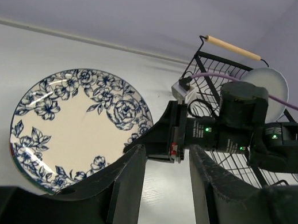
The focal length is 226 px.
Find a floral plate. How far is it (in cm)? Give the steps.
Pixel: (70, 127)
Edge pixels: (12, 157), (135, 88)
Apparent size = sqrt((135 - 12)**2 + (157 - 88)**2) = 141 px
Real size ~ 21.8 cm
Distance = focal length * real size / apparent size = 226 * 21.8 / 141 = 34.9 cm
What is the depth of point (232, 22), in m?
0.83
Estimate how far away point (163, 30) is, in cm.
75.2
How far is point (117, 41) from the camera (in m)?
0.72
